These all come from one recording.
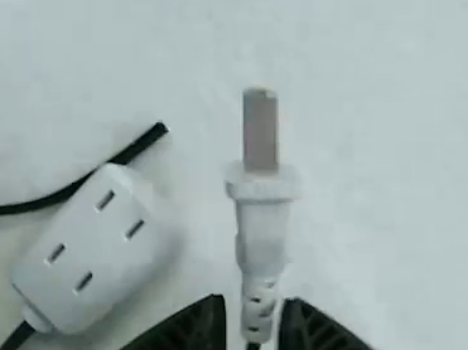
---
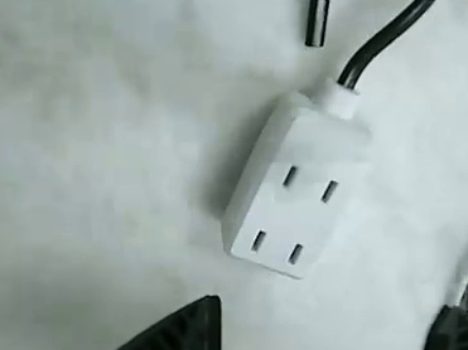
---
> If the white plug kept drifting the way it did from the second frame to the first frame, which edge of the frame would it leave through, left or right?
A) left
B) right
A
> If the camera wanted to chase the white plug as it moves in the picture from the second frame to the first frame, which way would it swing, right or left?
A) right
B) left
B
